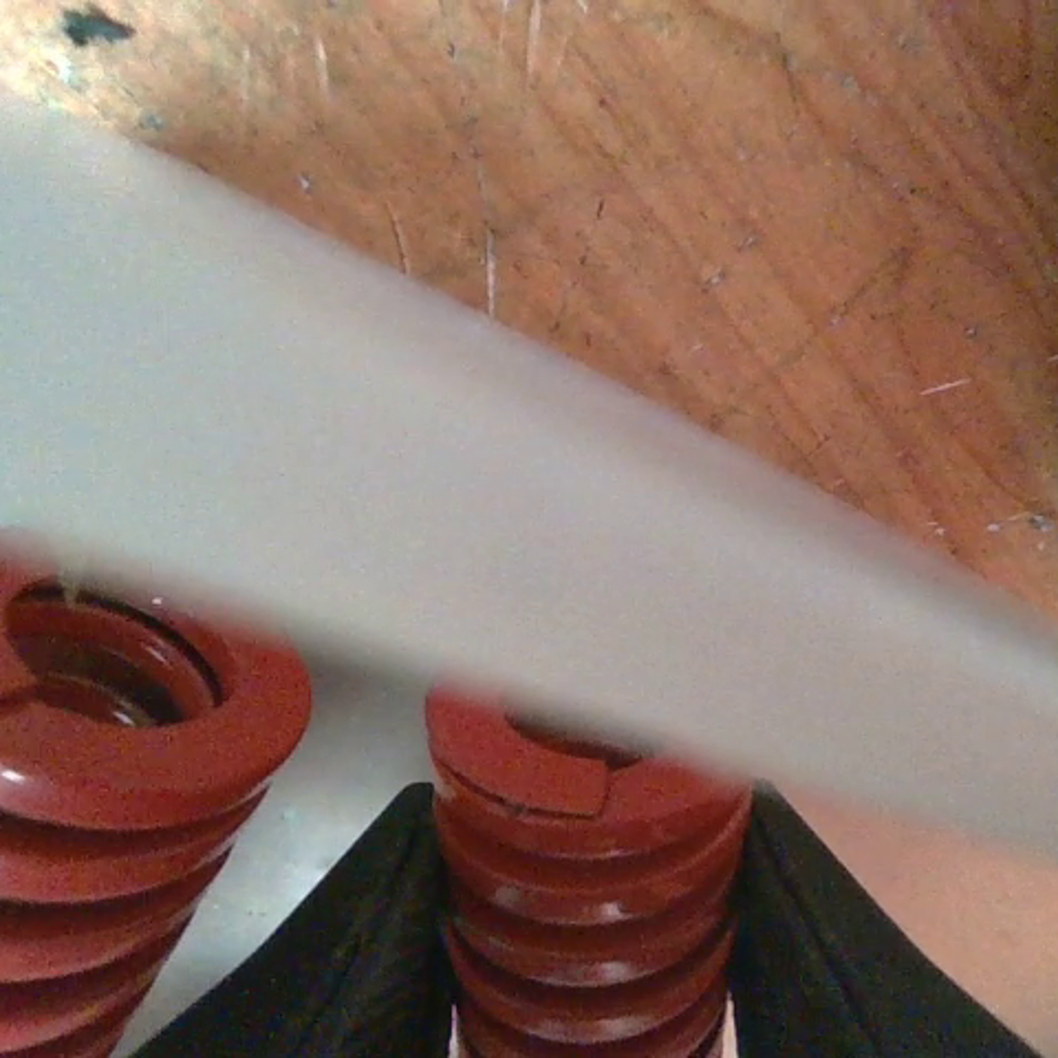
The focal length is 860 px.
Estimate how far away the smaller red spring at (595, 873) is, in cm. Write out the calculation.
Physical size ≈ 2.5 cm
Opposite edges: (450, 873), (735, 873)
Size in the image = 735 - 450 = 285 px
Depth = focal length * physical size / size in the image = 860 * 2.5 / 285 = 7.5 cm
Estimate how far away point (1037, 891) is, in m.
0.139
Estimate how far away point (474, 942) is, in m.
0.074
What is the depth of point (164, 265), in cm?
7.0
